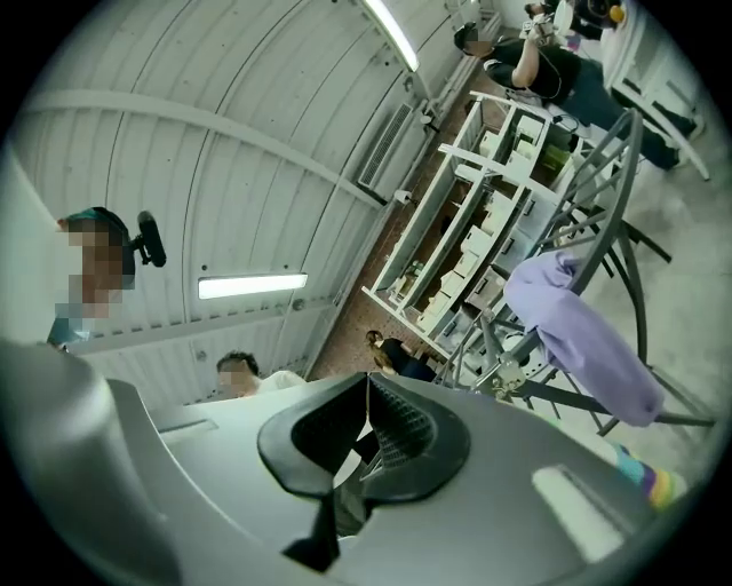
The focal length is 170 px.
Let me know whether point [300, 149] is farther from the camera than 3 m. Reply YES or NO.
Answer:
NO
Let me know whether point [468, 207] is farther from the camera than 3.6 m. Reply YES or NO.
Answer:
NO
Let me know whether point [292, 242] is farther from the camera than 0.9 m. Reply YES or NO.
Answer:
YES
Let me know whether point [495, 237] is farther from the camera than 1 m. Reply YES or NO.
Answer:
YES
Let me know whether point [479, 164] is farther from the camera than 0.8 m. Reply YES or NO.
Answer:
YES
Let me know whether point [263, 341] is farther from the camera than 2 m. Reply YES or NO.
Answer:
YES
